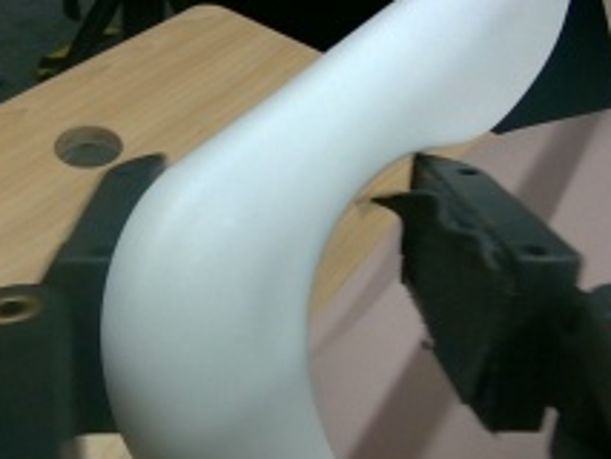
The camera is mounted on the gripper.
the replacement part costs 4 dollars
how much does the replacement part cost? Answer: it costs 4 dollars.
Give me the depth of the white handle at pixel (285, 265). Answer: Approx. 8.3 centimetres
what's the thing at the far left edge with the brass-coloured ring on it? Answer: a black gripper finger
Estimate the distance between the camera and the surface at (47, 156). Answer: Approx. 43.1 centimetres
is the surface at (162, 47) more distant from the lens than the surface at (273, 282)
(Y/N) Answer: Y
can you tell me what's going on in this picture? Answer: a smooth, curved white object sits between the black jaws of a gripper, with a light wood table that has a round hole in it behind.
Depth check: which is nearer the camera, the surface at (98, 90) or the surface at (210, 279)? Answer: The surface at (210, 279)
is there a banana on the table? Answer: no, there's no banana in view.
